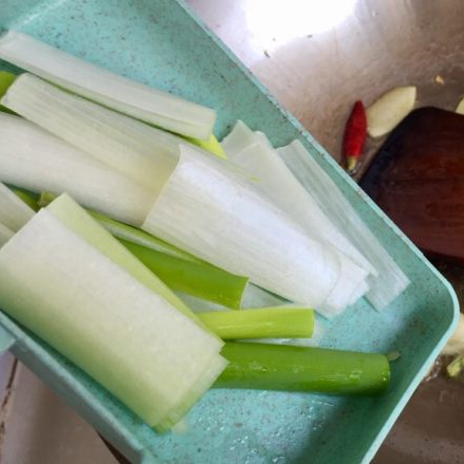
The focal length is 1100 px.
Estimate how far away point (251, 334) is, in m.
0.48
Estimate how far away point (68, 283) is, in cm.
45.4
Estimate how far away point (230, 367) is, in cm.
47.0
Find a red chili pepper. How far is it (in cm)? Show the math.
Pixel: (354, 136)
Endpoints: (349, 172), (359, 100)
Span in the image = √((359 - 349)² + (172 - 100)²) = 73 px
Actual span ≈ 4.4 cm
Depth = focal length × actual span / span in the image = 1100 × 4.4 / 73 = 66.3 cm
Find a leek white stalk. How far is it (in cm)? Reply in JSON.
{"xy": [104, 86], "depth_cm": 49.3}
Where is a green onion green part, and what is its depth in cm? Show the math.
Pixel: (303, 370)
Endpoints: (227, 366), (390, 374)
Span in the image = √((390 - 227)² + (374 - 366)²) = 163 px
Actual span ≈ 7.2 cm
Depth = focal length × actual span / span in the image = 1100 × 7.2 / 163 = 48.6 cm
